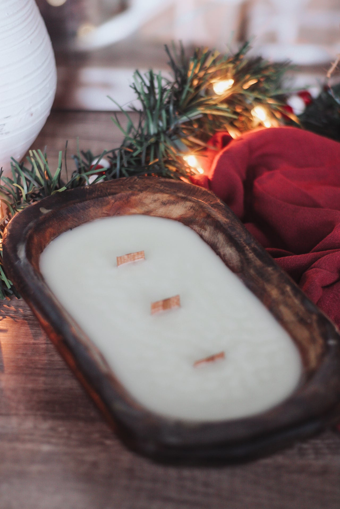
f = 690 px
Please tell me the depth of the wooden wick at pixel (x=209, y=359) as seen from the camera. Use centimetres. ~31.5 centimetres
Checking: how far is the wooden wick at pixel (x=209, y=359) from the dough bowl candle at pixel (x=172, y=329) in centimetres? ~2.7 centimetres
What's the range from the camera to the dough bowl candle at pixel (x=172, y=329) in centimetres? ~33.3 centimetres
